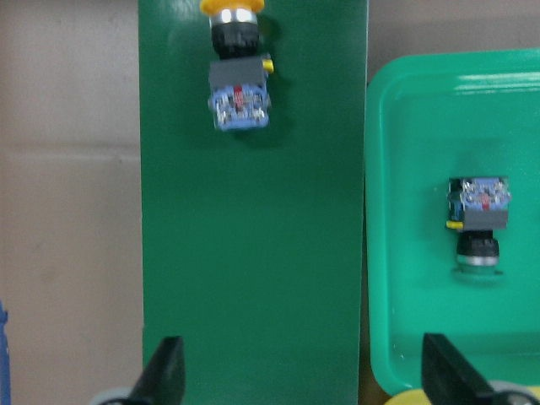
Question: What move in the plane perpendicular to the gripper's axis makes the tool tip face the teal-green tray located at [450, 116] head-on? Roughly is fine.
Answer: 5in right / 4in up

Question: How far does the TCP still need to travel forward to reach the level of the teal-green tray? Roughly is fine.
Answer: 6in

